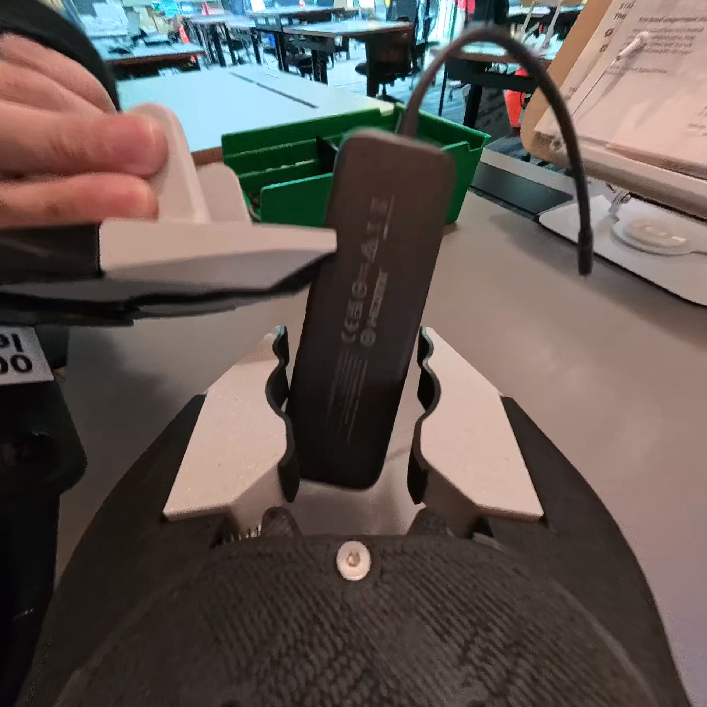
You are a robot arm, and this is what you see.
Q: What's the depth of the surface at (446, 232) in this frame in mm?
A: about 414 millimeters
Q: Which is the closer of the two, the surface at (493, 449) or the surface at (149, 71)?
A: the surface at (493, 449)
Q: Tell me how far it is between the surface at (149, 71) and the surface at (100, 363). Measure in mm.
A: about 2990 millimeters
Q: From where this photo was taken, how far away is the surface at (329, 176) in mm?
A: about 294 millimeters
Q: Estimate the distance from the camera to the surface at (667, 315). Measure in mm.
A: about 294 millimeters
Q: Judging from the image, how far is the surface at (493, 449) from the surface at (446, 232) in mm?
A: about 402 millimeters
